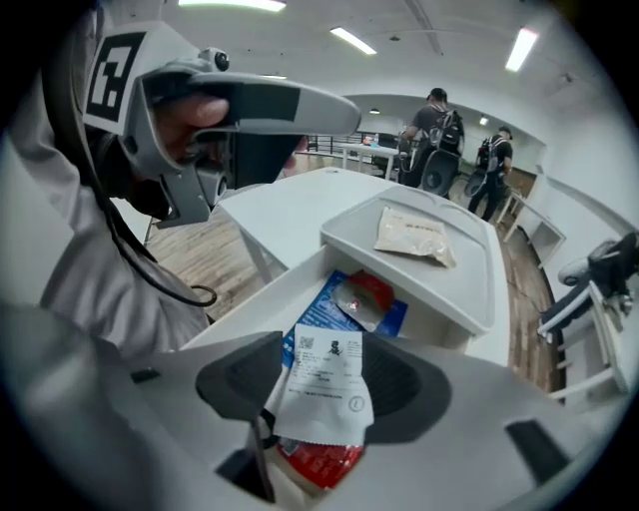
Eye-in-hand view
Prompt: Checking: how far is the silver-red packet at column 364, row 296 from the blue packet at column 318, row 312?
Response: 0.055 m or so.

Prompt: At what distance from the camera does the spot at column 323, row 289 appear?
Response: The camera is 0.178 m from the spot at column 323, row 289.

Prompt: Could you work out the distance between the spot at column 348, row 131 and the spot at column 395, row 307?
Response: They're about 0.172 m apart.

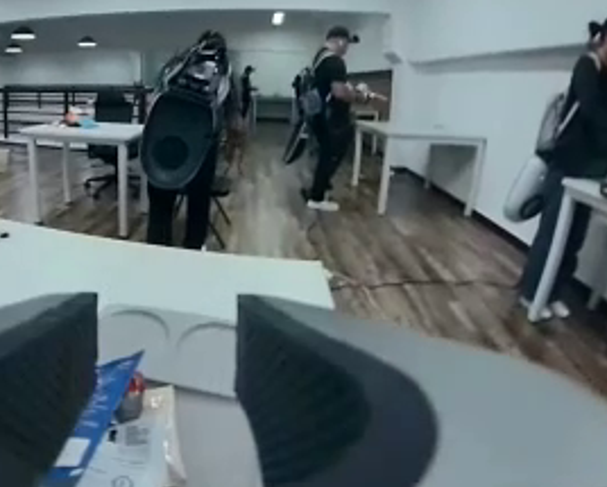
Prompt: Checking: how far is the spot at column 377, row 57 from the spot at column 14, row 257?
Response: 5.496 m or so.

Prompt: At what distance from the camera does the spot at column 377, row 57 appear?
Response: The camera is 4.920 m from the spot at column 377, row 57.

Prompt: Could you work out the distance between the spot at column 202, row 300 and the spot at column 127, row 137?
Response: They're about 1.791 m apart.

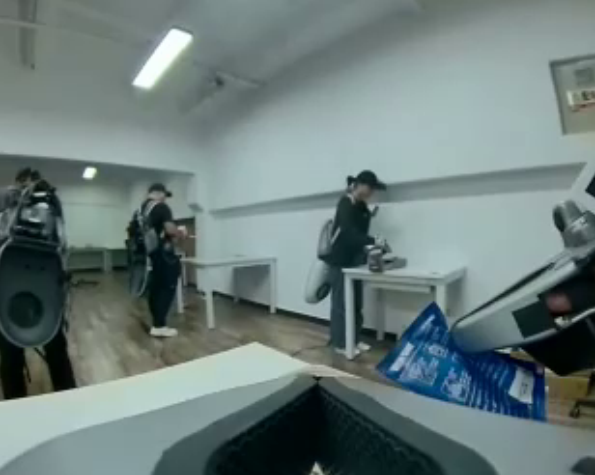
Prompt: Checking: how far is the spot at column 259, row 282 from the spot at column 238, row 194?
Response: 1.290 m or so.

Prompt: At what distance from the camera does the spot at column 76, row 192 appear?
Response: The camera is 5.088 m from the spot at column 76, row 192.

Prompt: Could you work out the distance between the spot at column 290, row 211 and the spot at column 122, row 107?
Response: They're about 3.003 m apart.

